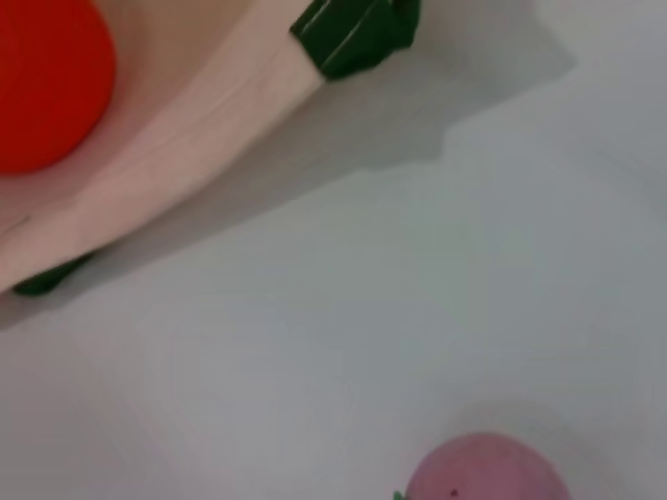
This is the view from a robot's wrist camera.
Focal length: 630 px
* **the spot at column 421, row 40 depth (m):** 0.297
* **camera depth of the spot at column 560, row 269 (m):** 0.251
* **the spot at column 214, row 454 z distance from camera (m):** 0.237
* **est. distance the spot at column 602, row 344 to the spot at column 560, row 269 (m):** 0.032
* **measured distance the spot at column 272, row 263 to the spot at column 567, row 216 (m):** 0.122
